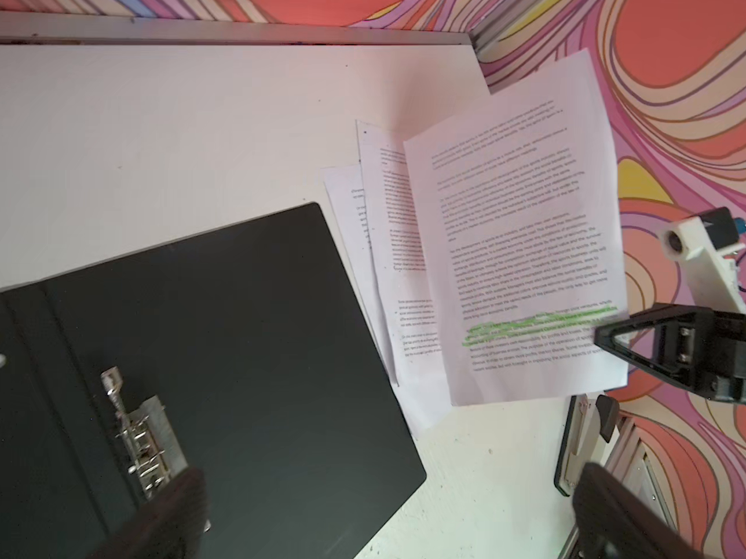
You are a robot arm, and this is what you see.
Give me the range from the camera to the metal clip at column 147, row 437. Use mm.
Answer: 283 millimetres
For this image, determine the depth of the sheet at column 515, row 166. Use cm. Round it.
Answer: 39 centimetres
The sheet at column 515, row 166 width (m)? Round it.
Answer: 0.20 metres
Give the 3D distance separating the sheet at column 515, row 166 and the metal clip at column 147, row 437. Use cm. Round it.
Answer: 39 centimetres
